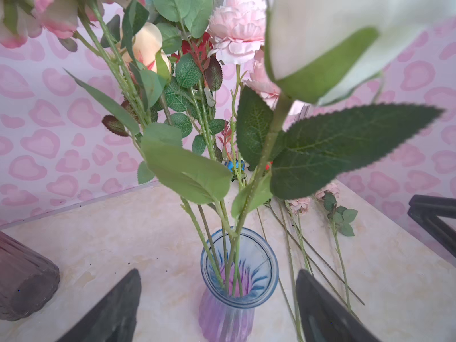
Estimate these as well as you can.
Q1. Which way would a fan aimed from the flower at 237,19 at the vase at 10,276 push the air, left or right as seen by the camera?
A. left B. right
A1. A.

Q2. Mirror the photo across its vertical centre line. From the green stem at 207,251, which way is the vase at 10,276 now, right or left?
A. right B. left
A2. A.

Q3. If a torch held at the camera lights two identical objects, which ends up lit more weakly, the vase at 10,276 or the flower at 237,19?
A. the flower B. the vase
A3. B.

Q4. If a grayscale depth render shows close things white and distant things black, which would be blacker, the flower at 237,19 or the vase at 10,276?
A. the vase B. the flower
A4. A.

